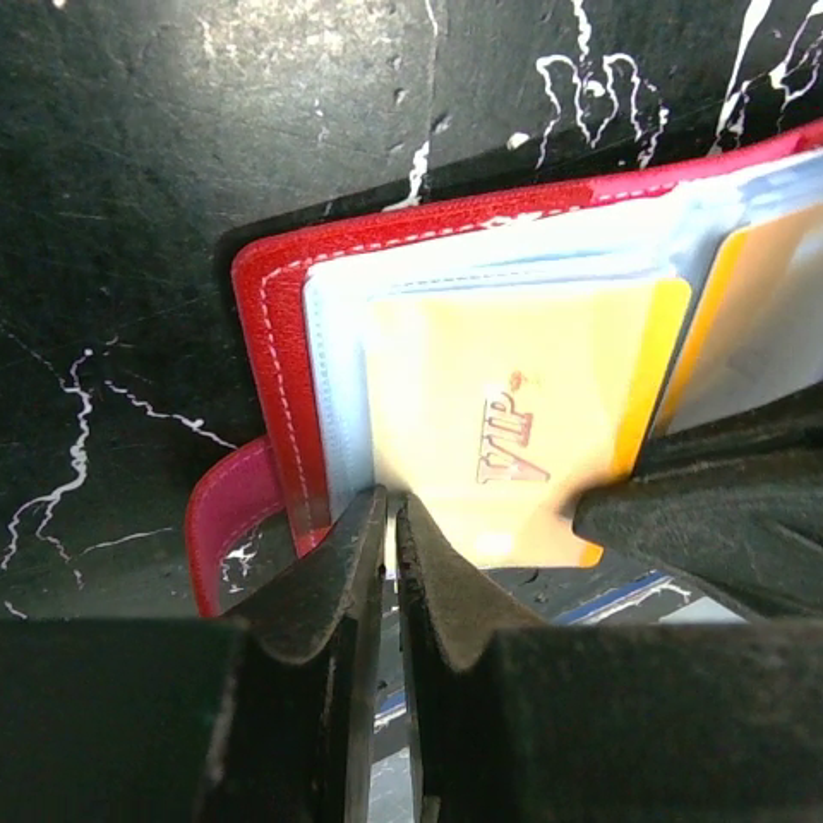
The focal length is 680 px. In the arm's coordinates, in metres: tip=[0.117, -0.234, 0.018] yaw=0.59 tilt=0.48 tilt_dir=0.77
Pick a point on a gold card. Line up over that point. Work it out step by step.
Gold card: pixel (513, 395)
Spot straight below the gripper: (376, 482)
Gap right in the image: about 0.024 m
Gap up in the image: about 0.029 m
Image right, in the arm's axes = (cos(yaw), sin(yaw)) = (cos(0.59), sin(0.59)) = (0.831, 0.556)
Image up, in the arm's axes = (-sin(yaw), cos(yaw)) = (-0.556, 0.831)
Move = gap right * image right + gap up * image up = 0.024 * (0.831, 0.556) + 0.029 * (-0.556, 0.831) = (0.004, 0.037) m
Goal = tip + move = (0.117, -0.234) + (0.004, 0.037) = (0.121, -0.197) m
Length of the move = sqrt(0.004^2 + 0.037^2) = 0.037 m
Lined up before the move (within 0.02 m)? 0.037 >= 0.02, so no
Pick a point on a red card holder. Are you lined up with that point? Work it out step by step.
Red card holder: pixel (273, 266)
Spot straight below the gripper: (376, 482)
Gap right in the image: about -0.017 m
Gap up in the image: about 0.065 m
Image right, in the arm's axes = (cos(yaw), sin(yaw)) = (cos(0.59), sin(0.59)) = (0.831, 0.556)
Image up, in the arm's axes = (-sin(yaw), cos(yaw)) = (-0.556, 0.831)
Move = gap right * image right + gap up * image up = -0.017 * (0.831, 0.556) + 0.065 * (-0.556, 0.831) = (-0.050, 0.045) m
Goal = tip + move = (0.117, -0.234) + (-0.050, 0.045) = (0.067, -0.189) m
Length of the move = sqrt((-0.050)^2 + 0.045^2) = 0.067 m
Lined up (within 0.02 m)? 0.067 >= 0.02, so no
